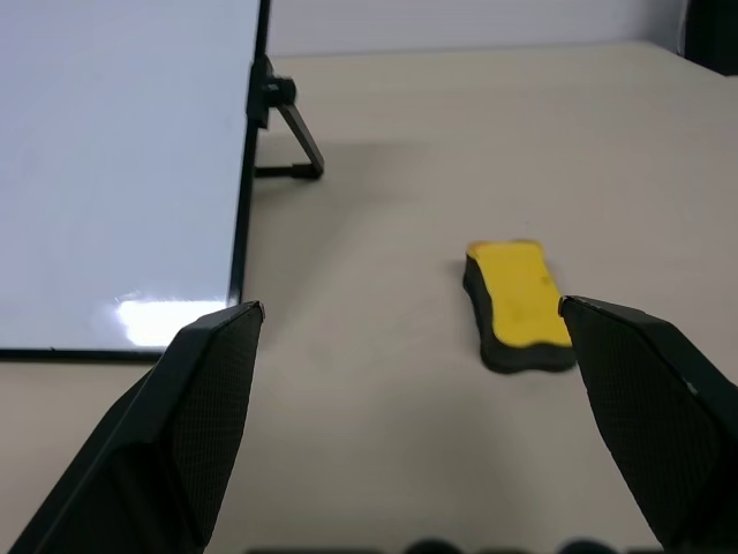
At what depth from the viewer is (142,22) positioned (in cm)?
22.8

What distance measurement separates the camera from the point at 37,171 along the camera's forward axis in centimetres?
21.0

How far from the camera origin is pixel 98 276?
0.196 m

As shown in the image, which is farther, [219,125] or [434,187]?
[434,187]

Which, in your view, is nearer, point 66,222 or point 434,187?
point 66,222

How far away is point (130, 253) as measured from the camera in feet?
0.651

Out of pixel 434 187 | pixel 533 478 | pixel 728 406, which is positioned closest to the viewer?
pixel 728 406

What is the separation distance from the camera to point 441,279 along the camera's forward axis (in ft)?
0.798

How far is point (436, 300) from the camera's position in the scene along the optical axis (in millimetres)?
233

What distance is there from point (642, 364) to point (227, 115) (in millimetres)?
199

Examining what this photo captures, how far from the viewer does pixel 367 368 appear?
0.203 m

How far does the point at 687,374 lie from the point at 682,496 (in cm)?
1.9

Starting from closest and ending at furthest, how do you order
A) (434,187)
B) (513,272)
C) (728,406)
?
(728,406)
(513,272)
(434,187)

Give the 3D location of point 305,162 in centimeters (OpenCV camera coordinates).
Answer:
(-4.4, -8.6, 34.3)

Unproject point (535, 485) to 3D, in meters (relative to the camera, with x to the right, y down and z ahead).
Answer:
(0.060, 0.072, 0.156)

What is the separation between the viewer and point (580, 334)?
9.7 cm

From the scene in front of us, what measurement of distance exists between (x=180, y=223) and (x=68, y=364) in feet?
0.259

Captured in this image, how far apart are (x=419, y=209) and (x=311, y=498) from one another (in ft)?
0.620

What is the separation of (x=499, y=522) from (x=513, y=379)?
0.205 feet

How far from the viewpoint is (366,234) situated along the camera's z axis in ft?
0.891

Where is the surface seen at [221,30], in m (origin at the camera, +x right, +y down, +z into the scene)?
(-0.070, -0.123, 0.225)
